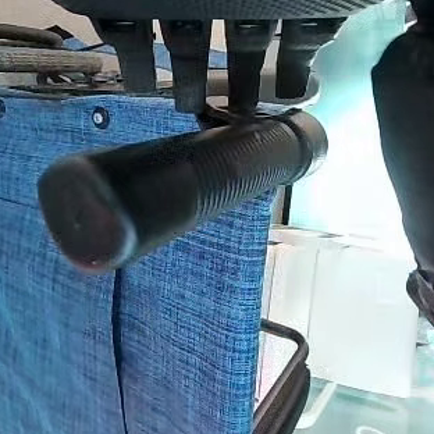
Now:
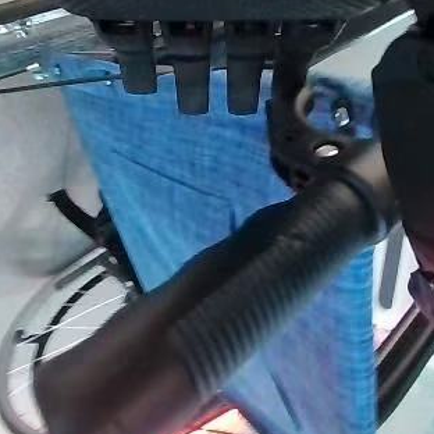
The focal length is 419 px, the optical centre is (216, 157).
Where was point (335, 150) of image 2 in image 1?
moved
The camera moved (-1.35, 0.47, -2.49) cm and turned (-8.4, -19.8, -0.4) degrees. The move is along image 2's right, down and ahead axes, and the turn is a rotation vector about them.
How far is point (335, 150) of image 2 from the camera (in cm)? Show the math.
In image 1: it moved, so can't triangulate
Estimated depth ≈ 13.6 cm
